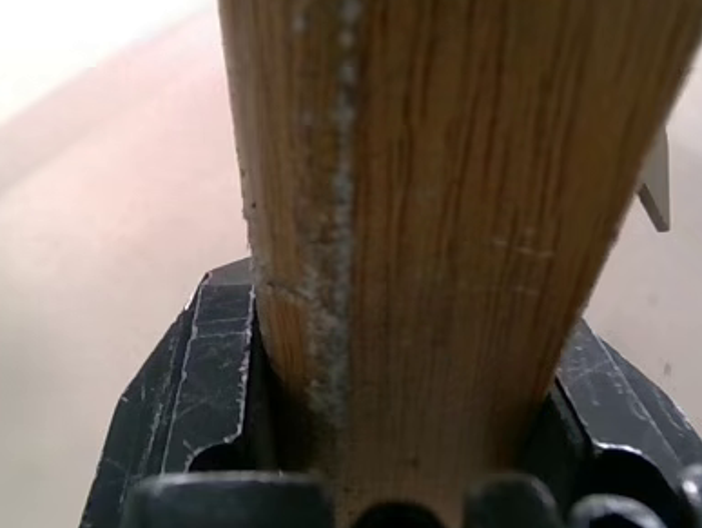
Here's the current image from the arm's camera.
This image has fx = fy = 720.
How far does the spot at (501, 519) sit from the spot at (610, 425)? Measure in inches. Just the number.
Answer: 0.7
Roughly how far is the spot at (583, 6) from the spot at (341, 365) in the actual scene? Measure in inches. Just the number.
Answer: 1.4
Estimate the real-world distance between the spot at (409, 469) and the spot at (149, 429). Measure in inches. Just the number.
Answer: 1.1
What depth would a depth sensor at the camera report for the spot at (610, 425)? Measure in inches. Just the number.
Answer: 2.7
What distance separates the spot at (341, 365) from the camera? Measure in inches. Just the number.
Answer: 2.5
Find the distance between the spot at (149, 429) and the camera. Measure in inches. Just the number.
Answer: 2.6
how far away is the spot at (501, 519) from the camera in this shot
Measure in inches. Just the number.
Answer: 2.3
